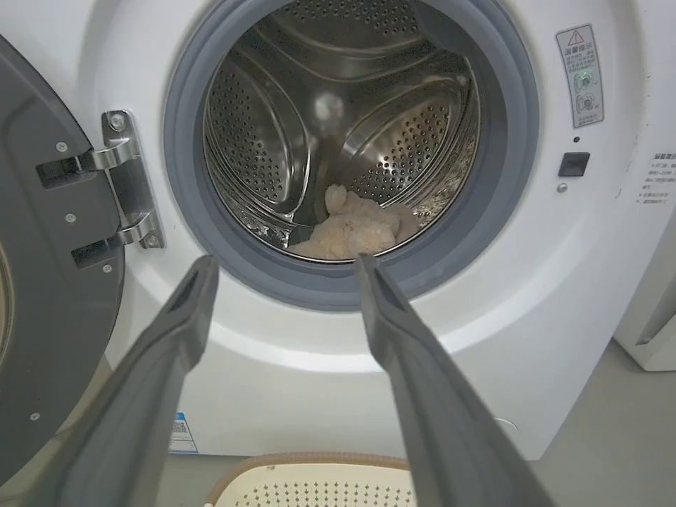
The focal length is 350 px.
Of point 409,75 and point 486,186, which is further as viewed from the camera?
point 409,75

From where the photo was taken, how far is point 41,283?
0.255 m

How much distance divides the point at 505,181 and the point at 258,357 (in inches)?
13.00

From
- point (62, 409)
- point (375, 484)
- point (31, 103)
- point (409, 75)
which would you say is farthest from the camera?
point (409, 75)

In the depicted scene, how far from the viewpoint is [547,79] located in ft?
0.968

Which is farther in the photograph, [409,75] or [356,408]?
[409,75]

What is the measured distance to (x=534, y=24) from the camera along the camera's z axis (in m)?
0.274

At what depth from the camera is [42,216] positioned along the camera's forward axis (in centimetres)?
24.0

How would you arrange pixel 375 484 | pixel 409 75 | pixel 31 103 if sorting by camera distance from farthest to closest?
pixel 409 75
pixel 375 484
pixel 31 103

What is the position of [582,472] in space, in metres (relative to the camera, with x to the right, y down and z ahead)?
(0.378, 0.341, 0.570)

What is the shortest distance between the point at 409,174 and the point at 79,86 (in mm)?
585

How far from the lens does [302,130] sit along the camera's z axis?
65.7 centimetres

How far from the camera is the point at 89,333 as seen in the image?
0.978ft

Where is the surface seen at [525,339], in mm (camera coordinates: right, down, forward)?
(208, 96, 413)

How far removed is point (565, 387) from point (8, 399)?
608 mm

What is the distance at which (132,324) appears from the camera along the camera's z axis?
1.261 feet

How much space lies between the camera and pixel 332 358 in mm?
439

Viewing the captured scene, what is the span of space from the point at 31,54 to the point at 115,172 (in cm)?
11.2

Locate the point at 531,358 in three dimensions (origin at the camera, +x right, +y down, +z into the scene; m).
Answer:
(0.224, 0.123, 0.431)

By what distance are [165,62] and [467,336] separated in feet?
1.373

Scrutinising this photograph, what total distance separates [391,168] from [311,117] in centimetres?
19.0

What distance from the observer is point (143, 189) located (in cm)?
31.7

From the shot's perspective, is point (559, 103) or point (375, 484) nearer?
point (559, 103)
